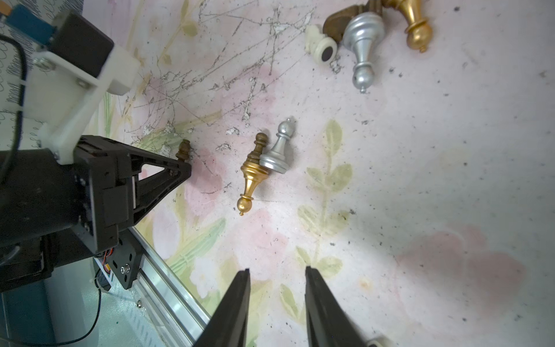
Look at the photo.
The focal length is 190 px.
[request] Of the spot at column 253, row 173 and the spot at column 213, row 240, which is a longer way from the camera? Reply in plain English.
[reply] For the spot at column 253, row 173 versus the spot at column 213, row 240, the deeper object is the spot at column 213, row 240.
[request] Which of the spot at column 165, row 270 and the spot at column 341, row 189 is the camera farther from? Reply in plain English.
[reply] Looking at the spot at column 165, row 270 and the spot at column 341, row 189, the one further back is the spot at column 165, row 270.
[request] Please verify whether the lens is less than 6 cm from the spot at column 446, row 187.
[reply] No.
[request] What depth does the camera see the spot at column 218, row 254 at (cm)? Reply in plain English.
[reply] The camera depth at the spot at column 218, row 254 is 21.1 cm.
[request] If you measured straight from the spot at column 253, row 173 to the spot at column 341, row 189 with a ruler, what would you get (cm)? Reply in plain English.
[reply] The segment joining the spot at column 253, row 173 and the spot at column 341, row 189 has a length of 7.0 cm.
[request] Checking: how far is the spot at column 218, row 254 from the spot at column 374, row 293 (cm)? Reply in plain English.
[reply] Measured point to point, the spot at column 218, row 254 and the spot at column 374, row 293 are 15.0 cm apart.
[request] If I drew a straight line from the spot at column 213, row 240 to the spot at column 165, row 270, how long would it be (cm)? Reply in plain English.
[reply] A straight line from the spot at column 213, row 240 to the spot at column 165, row 270 would be 10.3 cm long.
